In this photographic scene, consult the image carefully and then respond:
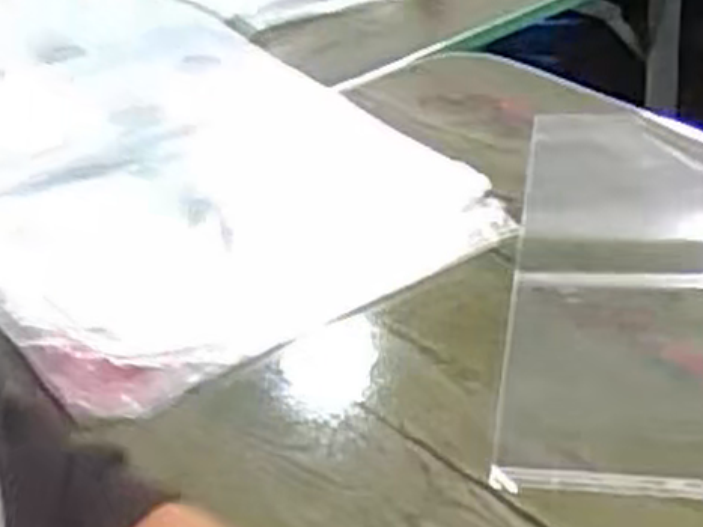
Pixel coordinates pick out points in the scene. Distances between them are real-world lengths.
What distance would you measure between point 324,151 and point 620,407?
321mm

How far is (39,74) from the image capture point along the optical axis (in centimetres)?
106.0

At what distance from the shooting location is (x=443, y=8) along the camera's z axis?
3.684 feet

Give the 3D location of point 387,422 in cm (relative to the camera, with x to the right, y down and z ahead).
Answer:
(2.0, 8.6, 63.8)

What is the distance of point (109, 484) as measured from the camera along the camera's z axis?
1.129 feet

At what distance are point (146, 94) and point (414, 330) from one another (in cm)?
37.1

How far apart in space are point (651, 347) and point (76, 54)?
2.005 feet

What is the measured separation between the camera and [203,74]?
0.98 metres

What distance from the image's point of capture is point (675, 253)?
749 mm

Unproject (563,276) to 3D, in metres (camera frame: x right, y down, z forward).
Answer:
(0.135, 0.008, 0.744)

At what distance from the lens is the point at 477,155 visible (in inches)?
34.53

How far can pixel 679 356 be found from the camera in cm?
66.6

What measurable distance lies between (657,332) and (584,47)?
0.81m

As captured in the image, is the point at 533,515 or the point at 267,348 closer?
the point at 533,515

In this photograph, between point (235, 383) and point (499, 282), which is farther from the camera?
point (499, 282)

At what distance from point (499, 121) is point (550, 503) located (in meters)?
0.41

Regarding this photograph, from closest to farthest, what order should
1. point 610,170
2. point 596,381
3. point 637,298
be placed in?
point 596,381 < point 637,298 < point 610,170

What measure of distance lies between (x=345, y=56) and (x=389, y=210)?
0.35m

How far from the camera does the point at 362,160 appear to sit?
843 mm

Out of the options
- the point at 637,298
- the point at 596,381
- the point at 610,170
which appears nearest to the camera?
the point at 596,381

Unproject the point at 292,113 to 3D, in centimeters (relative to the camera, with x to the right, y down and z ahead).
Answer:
(-4.5, -11.6, 91.2)

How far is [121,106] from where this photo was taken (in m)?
0.95

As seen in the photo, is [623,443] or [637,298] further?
[637,298]
